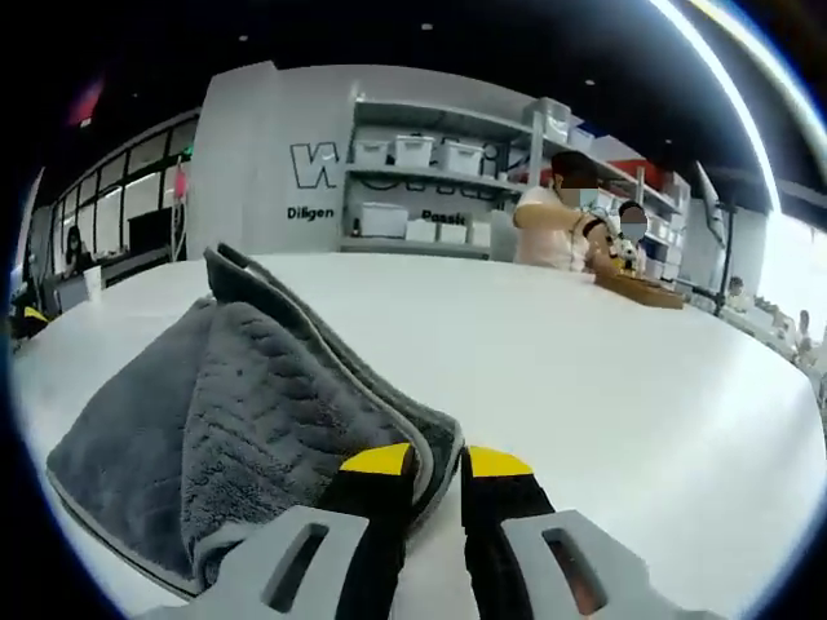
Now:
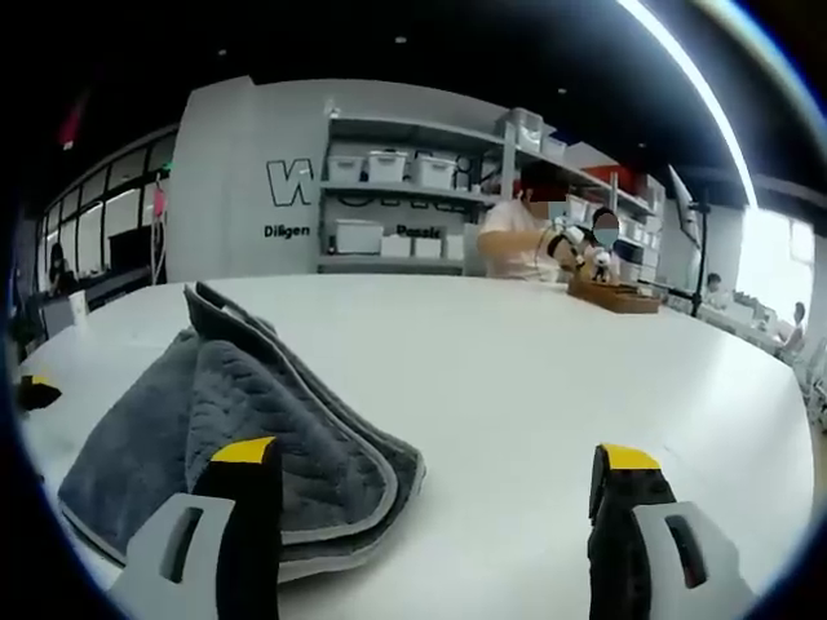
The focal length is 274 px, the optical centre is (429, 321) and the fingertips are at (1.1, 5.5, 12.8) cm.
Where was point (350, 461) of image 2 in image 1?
[380, 434]
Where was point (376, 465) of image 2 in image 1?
[408, 439]
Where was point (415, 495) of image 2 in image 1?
[452, 472]
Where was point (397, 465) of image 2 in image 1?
[431, 439]
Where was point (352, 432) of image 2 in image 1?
[381, 402]
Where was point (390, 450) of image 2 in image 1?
[424, 421]
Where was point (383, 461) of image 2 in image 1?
[416, 435]
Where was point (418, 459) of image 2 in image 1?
[455, 430]
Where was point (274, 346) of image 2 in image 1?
[298, 309]
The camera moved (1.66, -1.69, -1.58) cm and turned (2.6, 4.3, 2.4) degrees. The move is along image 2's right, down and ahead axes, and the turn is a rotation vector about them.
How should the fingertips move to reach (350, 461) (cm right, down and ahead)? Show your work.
In image 1: (380, 434)
Lens distortion: too large to triangulate
Estimated depth ≈ 15.8 cm
Right of the camera ≈ -5.2 cm
Down from the camera ≈ 9.2 cm
From the fingertips = (right, down, depth) - fingertips = (-5.2, 9.2, 15.8) - (1.1, 5.5, 12.8) = (-6.3, 3.7, 3.0) cm
Between the fingers? no
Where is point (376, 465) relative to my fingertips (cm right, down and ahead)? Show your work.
In image 1: (408, 439)
Lens distortion: too large to triangulate
Estimated depth ≈ 16.0 cm
Right of the camera ≈ -3.5 cm
Down from the camera ≈ 9.5 cm
From the fingertips = (right, down, depth) - fingertips = (-3.5, 9.5, 16.0) - (1.1, 5.5, 12.8) = (-4.6, 4.0, 3.2) cm
Between the fingers? no
